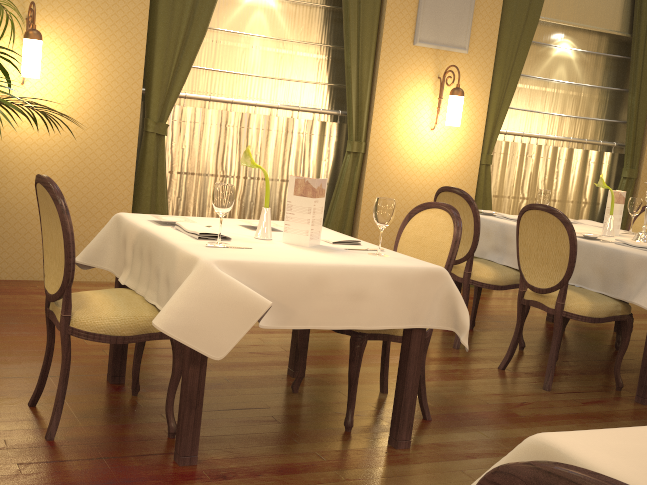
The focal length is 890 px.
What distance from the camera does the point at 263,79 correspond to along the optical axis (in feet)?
21.7

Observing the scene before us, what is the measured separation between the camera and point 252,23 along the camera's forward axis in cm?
649

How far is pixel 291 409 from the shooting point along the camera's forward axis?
3876mm

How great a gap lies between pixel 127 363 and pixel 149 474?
4.26 ft

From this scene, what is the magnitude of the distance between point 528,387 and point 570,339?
1.43 metres

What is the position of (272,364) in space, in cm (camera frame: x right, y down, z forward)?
(-26, 63, 454)

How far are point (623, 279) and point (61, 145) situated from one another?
11.6 feet

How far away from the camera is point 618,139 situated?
27.7 ft

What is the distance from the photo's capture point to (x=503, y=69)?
7.39m

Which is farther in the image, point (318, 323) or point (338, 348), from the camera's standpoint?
point (338, 348)

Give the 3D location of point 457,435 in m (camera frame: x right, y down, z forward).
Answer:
(0.57, 0.82, 3.82)

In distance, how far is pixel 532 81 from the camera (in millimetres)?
7831

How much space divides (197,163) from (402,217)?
175 cm

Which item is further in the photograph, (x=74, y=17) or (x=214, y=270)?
(x=74, y=17)

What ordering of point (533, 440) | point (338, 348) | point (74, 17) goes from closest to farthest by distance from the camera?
point (533, 440), point (338, 348), point (74, 17)

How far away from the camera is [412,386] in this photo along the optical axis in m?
3.54

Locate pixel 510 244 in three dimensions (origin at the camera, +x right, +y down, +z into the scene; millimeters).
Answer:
(1146, 13, 5547)

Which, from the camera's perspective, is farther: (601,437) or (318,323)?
(318,323)

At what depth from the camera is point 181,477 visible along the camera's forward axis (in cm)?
302

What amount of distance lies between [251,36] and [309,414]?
3.52 meters

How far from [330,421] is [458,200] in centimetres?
201

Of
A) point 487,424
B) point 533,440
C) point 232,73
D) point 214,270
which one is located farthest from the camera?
point 232,73

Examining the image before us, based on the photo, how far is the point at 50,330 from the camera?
11.3 ft
